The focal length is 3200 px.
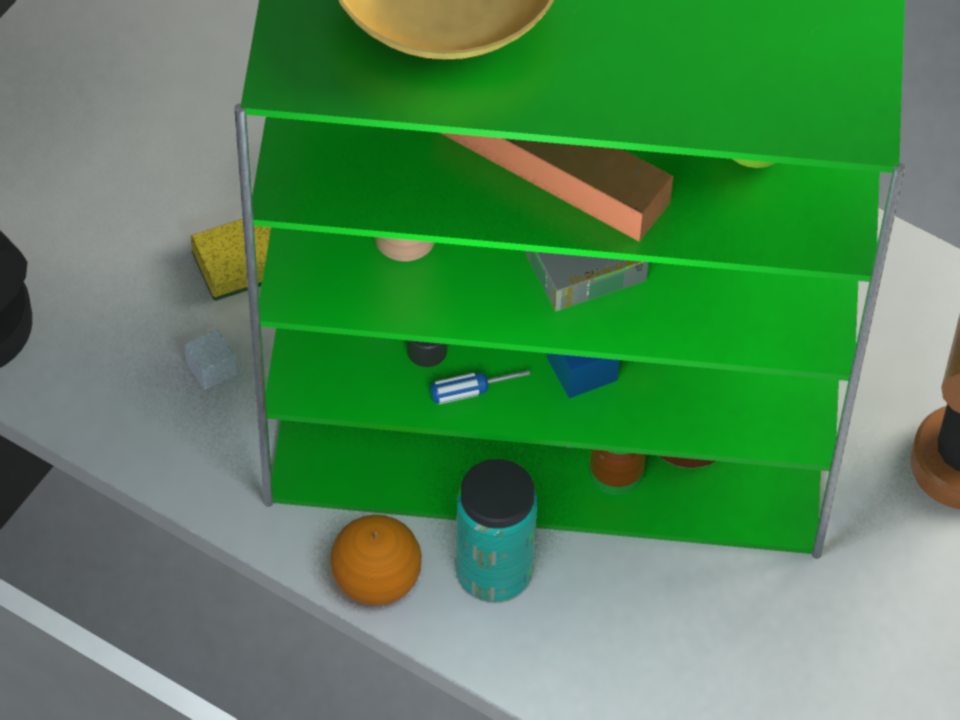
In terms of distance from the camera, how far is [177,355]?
121.07 inches

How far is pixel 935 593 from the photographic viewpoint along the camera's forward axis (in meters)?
2.947

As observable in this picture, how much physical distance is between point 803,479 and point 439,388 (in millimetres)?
382

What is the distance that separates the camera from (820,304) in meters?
2.752

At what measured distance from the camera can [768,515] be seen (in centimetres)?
298.0

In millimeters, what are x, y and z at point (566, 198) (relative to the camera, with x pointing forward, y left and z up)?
(2619, -71, 132)

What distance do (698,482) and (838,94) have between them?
596 mm

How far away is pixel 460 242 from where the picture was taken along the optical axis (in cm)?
260.6

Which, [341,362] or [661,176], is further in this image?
[341,362]

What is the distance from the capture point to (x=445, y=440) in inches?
118.83

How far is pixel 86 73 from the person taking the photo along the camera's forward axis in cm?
326.1

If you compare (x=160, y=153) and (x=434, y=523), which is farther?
(x=160, y=153)

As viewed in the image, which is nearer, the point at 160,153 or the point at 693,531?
the point at 693,531

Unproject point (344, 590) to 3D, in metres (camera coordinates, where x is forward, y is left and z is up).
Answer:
(2.897, 0.123, -0.209)

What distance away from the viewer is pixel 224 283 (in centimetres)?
309.1

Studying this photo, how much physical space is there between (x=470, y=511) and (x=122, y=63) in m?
0.722

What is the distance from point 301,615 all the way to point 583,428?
109.2 centimetres
